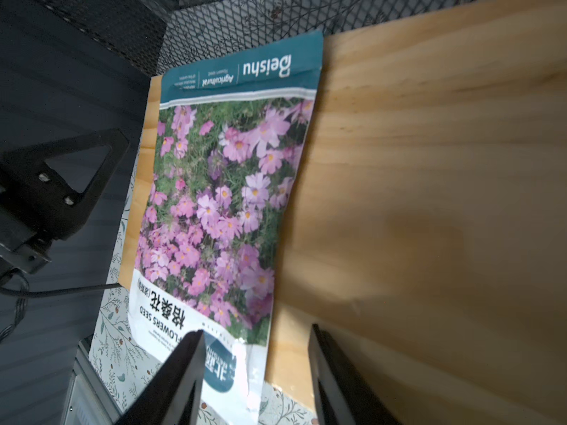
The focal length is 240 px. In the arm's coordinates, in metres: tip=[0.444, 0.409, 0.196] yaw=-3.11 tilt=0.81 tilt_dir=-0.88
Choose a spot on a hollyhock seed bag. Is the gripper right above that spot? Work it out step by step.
Hollyhock seed bag: at (235, 109)
Going straight down, the gripper lands at: (261, 344)
Gap right in the picture ≈ -0.015 m
Gap up in the picture ≈ 0.098 m
Picture right, in the arm's axes = (cos(yaw), sin(yaw)) = (cos(-3.11), sin(-3.11)) = (-1.000, -0.032)
Picture up, in the arm's axes = (-sin(yaw), cos(yaw)) = (0.032, -1.000)
Move = gap right × picture right + gap up × picture up = -0.015 × (-1.000, -0.032) + 0.098 × (0.032, -1.000) = (0.018, -0.098) m
New position = tip + move = (0.444, 0.409) + (0.018, -0.098) = (0.462, 0.311) m
Distance to move = √(0.018² + (-0.098)²) = 0.100 m
Lined up (within 0.02 m)? 0.100 ≥ 0.02, so no
